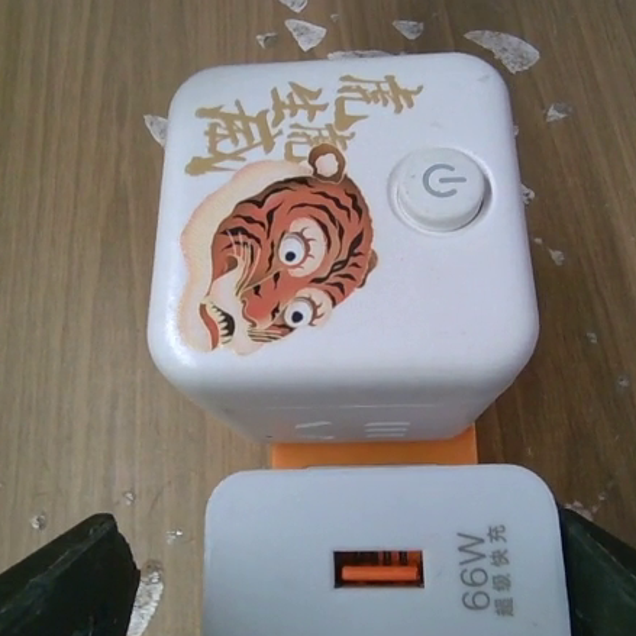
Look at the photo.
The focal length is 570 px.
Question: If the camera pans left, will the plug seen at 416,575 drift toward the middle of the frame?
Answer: No

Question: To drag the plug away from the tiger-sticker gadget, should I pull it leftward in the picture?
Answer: No

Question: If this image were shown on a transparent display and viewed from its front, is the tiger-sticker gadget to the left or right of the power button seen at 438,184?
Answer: Left

